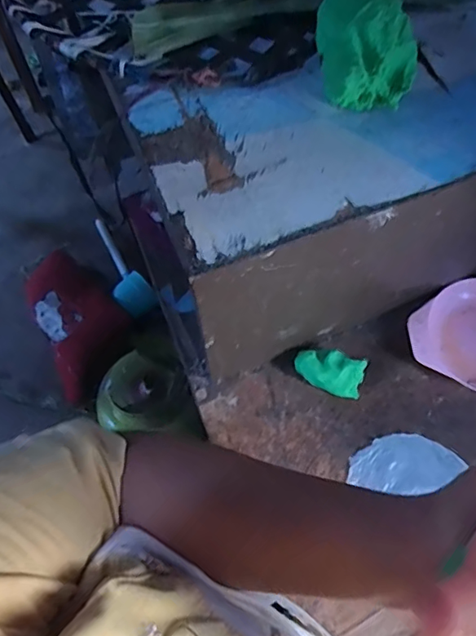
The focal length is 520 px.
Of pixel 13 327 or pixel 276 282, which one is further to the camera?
pixel 13 327

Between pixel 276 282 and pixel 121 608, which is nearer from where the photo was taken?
pixel 121 608

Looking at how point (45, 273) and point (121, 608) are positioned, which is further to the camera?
point (45, 273)

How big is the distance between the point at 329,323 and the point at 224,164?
0.759ft

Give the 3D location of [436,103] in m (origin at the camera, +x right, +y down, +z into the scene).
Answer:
(0.186, -0.201, 0.466)

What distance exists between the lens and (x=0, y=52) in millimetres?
1581

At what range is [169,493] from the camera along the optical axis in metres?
0.290

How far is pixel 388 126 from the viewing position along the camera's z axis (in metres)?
0.454

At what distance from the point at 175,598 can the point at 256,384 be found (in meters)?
0.352

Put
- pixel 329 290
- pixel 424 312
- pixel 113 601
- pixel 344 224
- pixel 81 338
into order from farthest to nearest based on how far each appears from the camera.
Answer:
pixel 81 338, pixel 424 312, pixel 329 290, pixel 344 224, pixel 113 601

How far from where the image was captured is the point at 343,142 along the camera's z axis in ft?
1.467

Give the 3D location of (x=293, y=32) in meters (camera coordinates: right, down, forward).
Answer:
(0.055, -0.287, 0.503)

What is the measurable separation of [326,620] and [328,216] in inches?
14.65

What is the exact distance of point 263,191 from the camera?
423 millimetres

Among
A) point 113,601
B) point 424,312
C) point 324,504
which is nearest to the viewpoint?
point 113,601

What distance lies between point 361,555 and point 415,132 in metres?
0.354

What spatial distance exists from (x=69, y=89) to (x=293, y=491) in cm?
124.7

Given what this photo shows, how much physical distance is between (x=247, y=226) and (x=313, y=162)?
89 mm

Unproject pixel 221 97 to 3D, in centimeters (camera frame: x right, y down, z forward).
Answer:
(-1.5, -20.6, 47.3)

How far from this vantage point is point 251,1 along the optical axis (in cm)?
51.9

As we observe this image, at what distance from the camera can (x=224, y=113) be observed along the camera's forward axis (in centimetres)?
46.7

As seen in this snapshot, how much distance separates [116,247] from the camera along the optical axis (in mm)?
1546

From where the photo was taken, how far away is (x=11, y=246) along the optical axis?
163.6 cm
